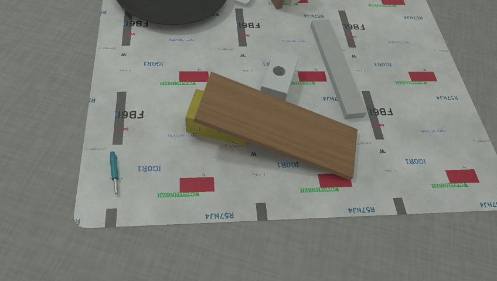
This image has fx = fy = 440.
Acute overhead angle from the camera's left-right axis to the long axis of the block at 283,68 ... 74°
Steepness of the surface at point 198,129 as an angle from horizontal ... 90°
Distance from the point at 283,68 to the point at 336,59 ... 84 mm
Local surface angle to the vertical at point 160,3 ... 90°
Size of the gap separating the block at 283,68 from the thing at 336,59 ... 43 mm
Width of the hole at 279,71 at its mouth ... 16 mm
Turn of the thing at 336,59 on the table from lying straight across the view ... 79°
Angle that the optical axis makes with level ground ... 56°
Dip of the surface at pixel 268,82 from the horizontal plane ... 0°
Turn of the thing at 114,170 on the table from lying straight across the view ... 76°
